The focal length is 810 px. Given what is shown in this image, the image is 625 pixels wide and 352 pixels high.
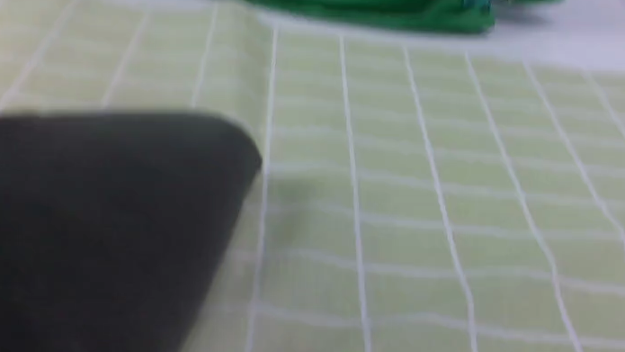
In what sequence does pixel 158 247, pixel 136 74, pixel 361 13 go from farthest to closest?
1. pixel 361 13
2. pixel 136 74
3. pixel 158 247

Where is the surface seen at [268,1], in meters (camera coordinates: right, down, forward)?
(-0.035, -0.141, 0.677)

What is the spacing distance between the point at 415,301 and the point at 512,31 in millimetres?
411

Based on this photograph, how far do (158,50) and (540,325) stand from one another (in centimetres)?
33.8

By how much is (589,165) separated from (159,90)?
0.274 meters

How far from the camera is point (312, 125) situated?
507mm

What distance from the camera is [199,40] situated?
23.29 inches

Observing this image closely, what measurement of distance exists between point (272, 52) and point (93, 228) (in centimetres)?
28.9

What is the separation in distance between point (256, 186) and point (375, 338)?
0.426ft

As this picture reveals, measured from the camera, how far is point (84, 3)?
62.4 cm

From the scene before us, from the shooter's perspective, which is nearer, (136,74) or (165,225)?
(165,225)

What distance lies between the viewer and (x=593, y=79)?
62.3cm

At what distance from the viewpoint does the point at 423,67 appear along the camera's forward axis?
1.979 feet

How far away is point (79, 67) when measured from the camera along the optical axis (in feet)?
1.772

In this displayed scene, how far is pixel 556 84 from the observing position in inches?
23.90

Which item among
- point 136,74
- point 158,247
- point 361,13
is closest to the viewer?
point 158,247

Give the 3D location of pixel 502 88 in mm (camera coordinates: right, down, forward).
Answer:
(138, -64, 588)

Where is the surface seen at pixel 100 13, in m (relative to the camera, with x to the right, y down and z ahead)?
(-0.150, -0.116, 0.612)

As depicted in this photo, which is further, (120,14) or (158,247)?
(120,14)

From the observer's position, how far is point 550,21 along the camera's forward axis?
739 millimetres

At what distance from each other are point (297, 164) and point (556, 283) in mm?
160

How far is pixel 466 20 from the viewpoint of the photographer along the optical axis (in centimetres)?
68.6
